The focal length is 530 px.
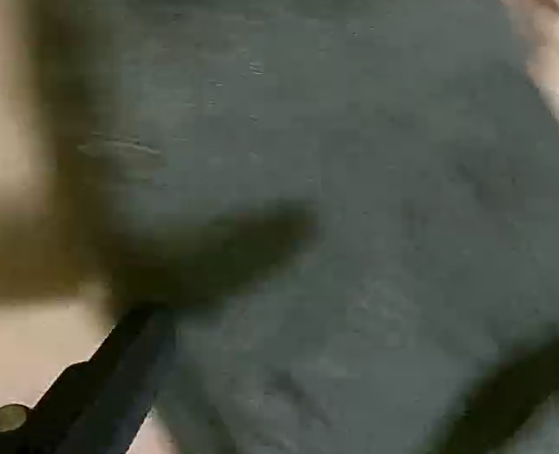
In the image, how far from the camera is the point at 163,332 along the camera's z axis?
0.396 ft

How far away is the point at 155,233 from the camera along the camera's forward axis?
147 mm

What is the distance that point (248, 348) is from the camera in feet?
0.533

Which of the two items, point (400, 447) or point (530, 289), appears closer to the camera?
point (400, 447)

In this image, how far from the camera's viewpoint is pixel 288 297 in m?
0.167

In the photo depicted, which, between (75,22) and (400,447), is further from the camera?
(400,447)

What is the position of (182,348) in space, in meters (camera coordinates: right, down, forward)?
(-0.030, 0.036, 0.154)

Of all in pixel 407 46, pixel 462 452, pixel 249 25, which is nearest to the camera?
pixel 249 25

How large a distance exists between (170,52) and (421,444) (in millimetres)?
174

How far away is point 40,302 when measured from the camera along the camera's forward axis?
0.138 metres

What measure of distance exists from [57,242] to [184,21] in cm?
7.2

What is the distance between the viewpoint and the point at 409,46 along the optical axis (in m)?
0.180

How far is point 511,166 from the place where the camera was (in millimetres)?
210

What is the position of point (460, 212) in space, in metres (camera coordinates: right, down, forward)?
(0.070, -0.005, 0.198)

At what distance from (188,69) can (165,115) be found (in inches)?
0.58

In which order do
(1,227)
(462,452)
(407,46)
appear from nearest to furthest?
(1,227), (407,46), (462,452)

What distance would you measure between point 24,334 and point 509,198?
191 millimetres

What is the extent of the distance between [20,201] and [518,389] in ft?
0.722

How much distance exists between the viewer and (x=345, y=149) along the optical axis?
17.2 cm

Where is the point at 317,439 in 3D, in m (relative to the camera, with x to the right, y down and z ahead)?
(0.010, 0.076, 0.178)

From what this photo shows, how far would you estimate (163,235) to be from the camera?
0.148 m

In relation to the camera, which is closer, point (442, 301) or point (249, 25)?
point (249, 25)

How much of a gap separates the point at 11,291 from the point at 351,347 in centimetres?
11.2
